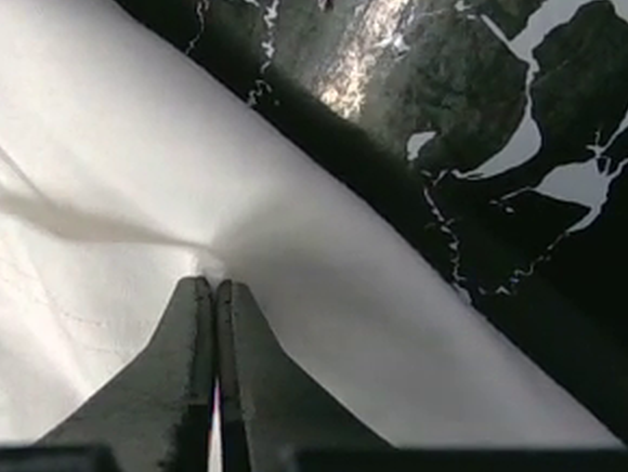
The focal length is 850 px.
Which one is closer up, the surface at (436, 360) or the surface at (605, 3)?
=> surface at (605, 3)
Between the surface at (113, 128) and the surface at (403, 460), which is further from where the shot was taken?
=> surface at (113, 128)
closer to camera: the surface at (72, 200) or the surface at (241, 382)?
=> surface at (241, 382)
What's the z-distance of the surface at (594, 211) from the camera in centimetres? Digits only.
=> 12.7
